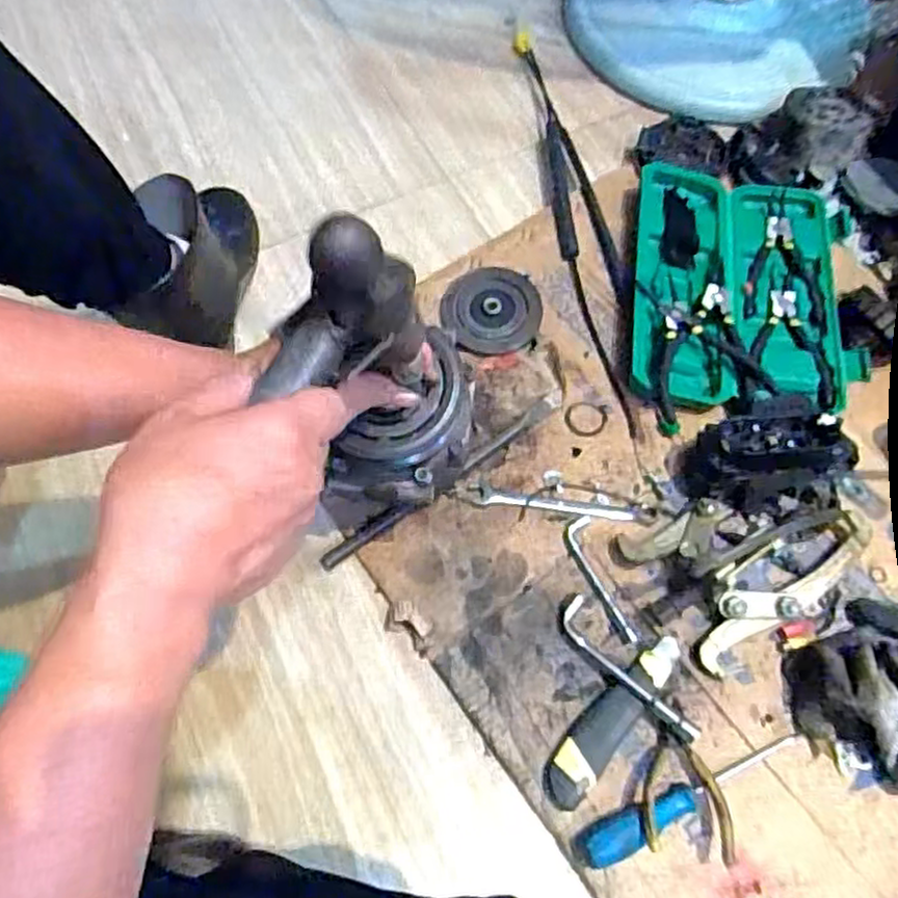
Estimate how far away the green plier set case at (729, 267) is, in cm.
79.4
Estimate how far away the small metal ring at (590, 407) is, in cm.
74.7
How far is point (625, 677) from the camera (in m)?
0.601
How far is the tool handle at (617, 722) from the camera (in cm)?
60.4
